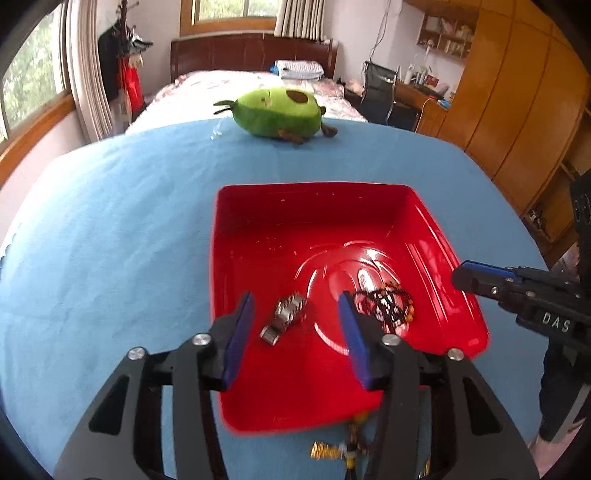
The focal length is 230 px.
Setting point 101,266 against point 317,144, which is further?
point 317,144

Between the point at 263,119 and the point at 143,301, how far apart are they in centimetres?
36.0

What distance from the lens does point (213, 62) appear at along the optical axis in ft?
5.66

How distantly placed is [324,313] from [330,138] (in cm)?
38.4

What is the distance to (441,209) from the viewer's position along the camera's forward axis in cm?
36.3

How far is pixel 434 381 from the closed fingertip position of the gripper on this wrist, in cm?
8.8

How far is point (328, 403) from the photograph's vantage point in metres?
0.17

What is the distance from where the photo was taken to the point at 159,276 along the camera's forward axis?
223 millimetres

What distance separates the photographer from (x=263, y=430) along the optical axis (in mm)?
106

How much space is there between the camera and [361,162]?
16.26 inches

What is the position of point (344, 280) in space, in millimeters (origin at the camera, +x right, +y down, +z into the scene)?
(55, 43, 255)

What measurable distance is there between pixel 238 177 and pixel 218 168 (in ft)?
0.15

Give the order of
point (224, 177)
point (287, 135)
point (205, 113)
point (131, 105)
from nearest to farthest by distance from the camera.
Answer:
1. point (224, 177)
2. point (287, 135)
3. point (205, 113)
4. point (131, 105)

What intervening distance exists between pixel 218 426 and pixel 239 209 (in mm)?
227

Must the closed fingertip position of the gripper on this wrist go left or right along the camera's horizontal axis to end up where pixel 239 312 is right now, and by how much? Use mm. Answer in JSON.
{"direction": "left", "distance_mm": 26}

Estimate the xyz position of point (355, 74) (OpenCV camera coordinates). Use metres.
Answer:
(0.727, -2.057, 2.157)

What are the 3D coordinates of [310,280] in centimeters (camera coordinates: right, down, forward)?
(1.5, 4.1, 25.0)

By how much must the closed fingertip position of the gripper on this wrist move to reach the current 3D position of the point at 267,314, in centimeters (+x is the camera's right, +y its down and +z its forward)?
(-2.9, 3.7, 8.9)

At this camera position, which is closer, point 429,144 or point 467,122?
point 429,144

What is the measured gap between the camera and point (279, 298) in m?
0.23

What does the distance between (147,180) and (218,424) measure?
371mm

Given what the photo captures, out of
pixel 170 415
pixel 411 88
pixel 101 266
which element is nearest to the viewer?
pixel 170 415

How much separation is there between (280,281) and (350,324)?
0.15 metres

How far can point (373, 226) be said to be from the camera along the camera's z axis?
309 mm

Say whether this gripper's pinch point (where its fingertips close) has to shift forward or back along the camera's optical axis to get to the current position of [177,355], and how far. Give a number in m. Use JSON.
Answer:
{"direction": "back", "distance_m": 0.067}

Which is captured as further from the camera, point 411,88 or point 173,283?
point 411,88

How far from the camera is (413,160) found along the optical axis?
0.46 m
